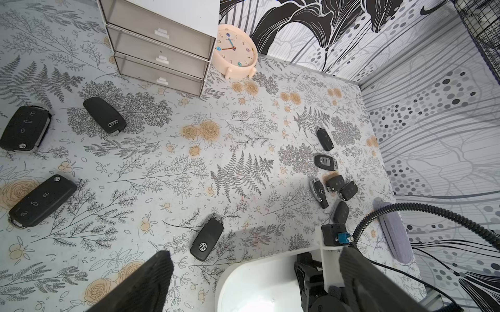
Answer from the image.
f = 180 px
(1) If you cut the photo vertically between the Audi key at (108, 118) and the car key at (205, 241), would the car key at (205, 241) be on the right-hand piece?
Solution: Yes
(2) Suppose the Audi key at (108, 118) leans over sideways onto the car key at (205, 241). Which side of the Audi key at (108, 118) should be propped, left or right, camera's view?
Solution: Right
